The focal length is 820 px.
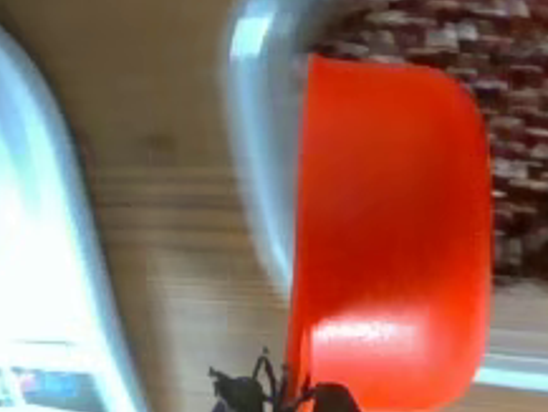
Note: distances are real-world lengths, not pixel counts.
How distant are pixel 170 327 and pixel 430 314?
27.3 cm

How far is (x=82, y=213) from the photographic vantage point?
0.360 metres

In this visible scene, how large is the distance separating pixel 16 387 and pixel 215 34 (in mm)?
213

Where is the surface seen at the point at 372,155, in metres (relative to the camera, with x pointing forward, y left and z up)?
(0.107, -0.013, 0.007)

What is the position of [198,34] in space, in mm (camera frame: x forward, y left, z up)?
(311, 29, 66)

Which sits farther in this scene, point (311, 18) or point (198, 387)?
point (198, 387)

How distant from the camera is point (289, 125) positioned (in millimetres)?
221

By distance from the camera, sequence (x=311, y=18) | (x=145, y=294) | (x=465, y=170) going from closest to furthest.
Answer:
(x=465, y=170) < (x=311, y=18) < (x=145, y=294)

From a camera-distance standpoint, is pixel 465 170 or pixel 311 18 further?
pixel 311 18

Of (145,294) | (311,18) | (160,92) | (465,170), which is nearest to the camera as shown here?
(465,170)

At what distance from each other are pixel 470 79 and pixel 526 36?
18 mm

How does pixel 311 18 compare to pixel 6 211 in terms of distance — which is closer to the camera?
pixel 311 18

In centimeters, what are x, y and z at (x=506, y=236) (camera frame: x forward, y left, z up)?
(22.2, -6.3, -0.8)

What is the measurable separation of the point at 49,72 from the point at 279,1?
7.33 inches

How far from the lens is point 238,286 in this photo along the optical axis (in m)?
0.340

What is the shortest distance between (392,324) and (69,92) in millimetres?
279

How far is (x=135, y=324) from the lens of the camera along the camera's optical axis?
0.381 meters

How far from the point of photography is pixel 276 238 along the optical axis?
22.8 cm

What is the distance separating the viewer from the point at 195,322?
35.9cm

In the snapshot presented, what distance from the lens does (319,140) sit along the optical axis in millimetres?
108

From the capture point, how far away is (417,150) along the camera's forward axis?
0.354ft

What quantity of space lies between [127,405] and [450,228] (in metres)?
0.297

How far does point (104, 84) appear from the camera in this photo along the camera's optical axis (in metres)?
0.344
